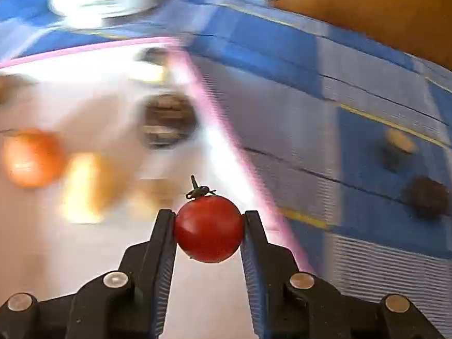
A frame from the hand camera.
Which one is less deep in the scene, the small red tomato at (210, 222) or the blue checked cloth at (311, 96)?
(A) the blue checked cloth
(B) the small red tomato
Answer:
B
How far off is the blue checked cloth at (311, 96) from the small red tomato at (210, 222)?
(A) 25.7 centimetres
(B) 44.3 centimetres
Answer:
A
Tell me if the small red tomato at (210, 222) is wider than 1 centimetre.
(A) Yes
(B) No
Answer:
A
